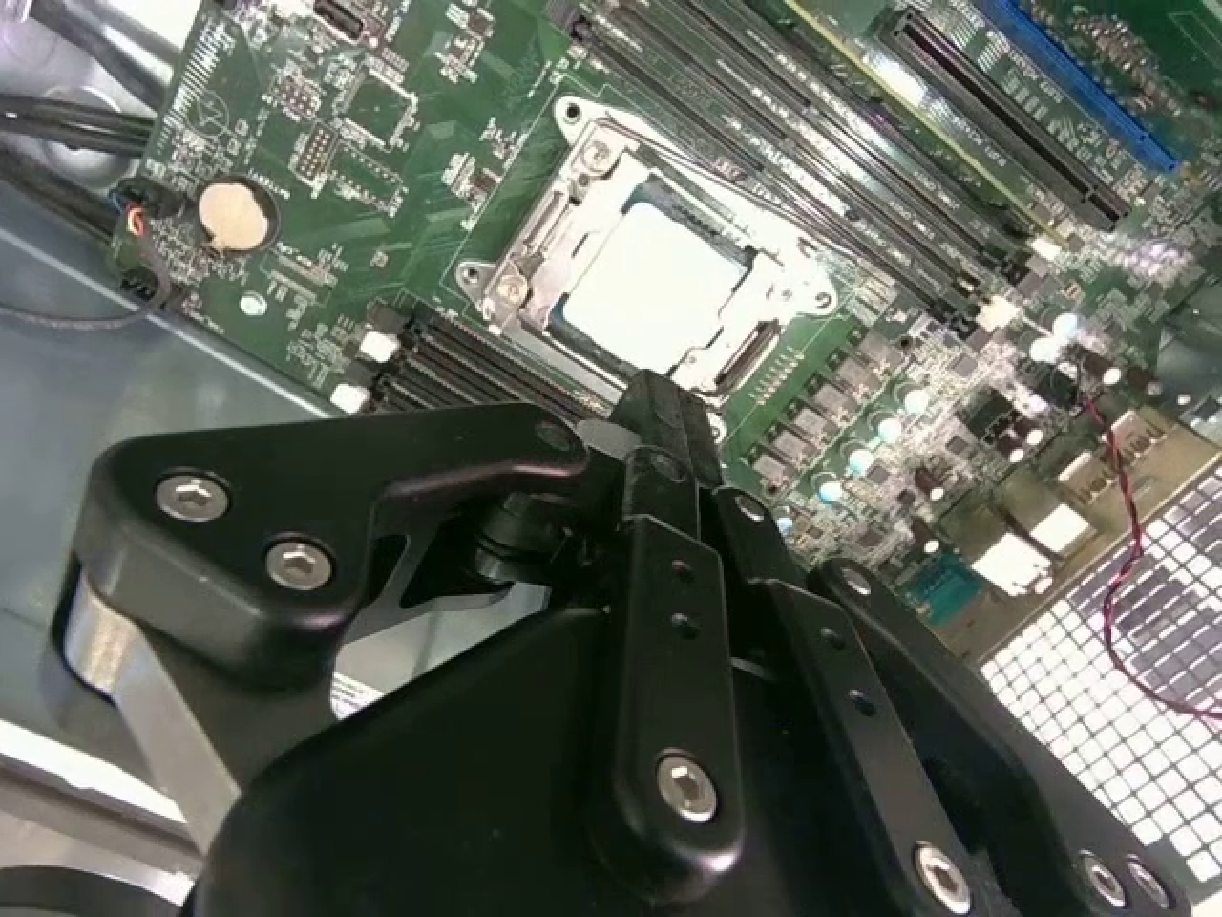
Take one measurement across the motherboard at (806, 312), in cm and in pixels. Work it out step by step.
Actual span ≈ 32.1 cm
Edge pixels: (182, 312), (1180, 312)
Span in the image = 1180 - 182 = 998 px
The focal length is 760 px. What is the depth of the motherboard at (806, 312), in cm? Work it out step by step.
Depth = focal length × actual span / span in the image = 760 × 32.1 / 998 = 24.4 cm
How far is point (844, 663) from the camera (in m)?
0.089
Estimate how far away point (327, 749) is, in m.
0.060
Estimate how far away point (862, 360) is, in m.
0.247
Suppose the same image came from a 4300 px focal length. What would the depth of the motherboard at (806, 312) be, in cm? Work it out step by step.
Depth = focal length × actual span / span in the image = 4300 × 32.1 / 998 = 138.3 cm
